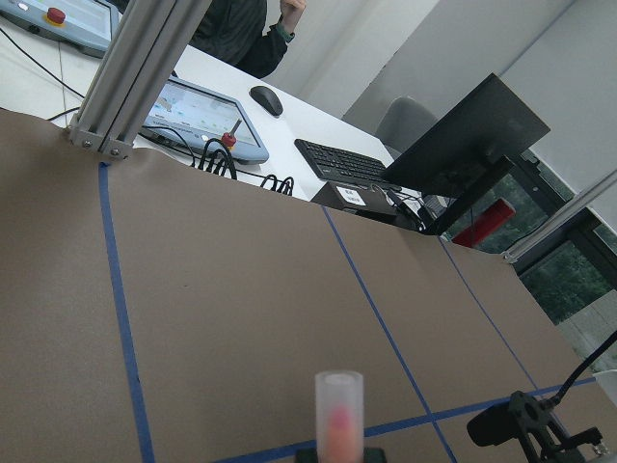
does the point at (154, 172) sit closer to the lens than the point at (341, 440) does
No.
Which is the closer of the two, the point at (497, 220) or the point at (126, 113)?
point at (126, 113)
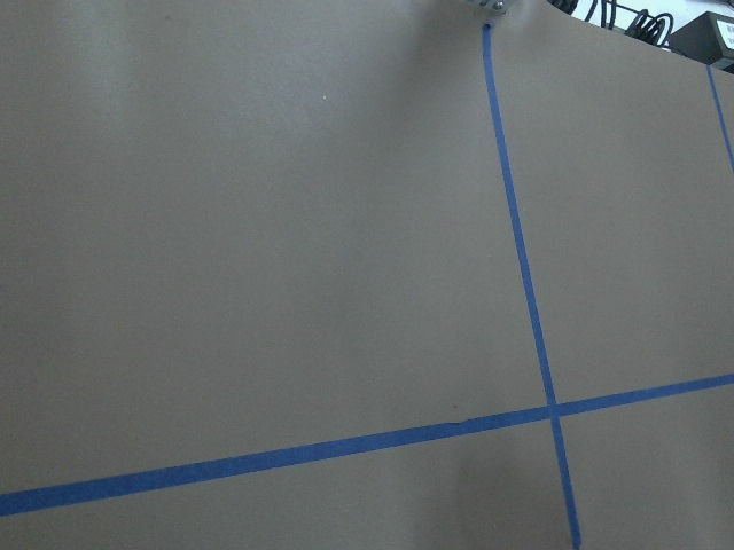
does the point at (240, 259) sit closer to the lens than the point at (479, 194) does
Yes.
Which is the closer of the two, the point at (718, 34) or the point at (87, 61)?
point at (87, 61)
